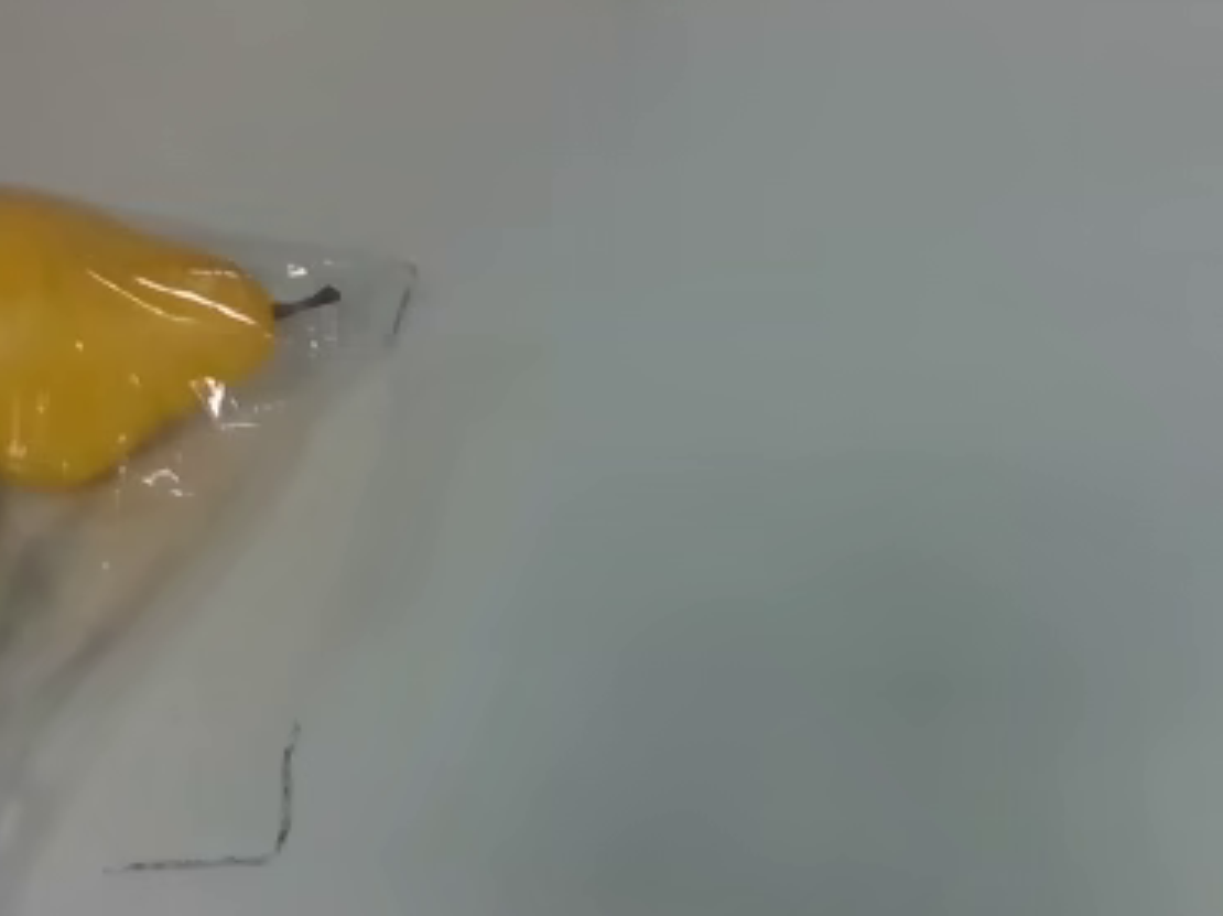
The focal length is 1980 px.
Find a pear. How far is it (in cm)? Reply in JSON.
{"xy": [71, 332], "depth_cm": 51.3}
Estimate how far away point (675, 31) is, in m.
0.688
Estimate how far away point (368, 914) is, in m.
0.449
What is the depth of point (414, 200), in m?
0.629
